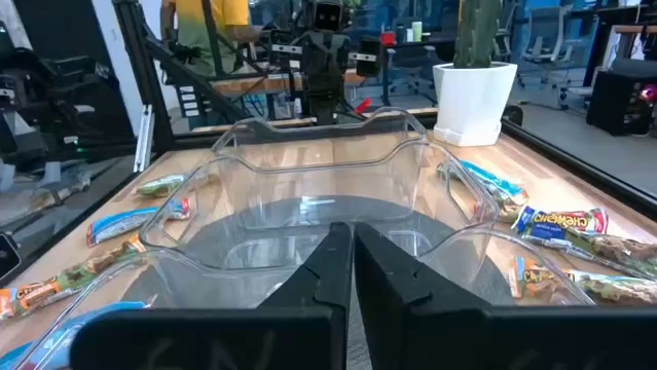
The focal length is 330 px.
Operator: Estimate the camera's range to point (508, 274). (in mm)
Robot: That's 310 millimetres.
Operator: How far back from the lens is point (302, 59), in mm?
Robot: Approximately 534 millimetres.
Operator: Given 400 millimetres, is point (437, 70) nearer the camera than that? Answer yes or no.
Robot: no
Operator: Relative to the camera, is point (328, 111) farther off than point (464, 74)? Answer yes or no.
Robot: yes
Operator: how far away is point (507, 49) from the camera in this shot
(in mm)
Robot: The camera is 4747 millimetres from point (507, 49).
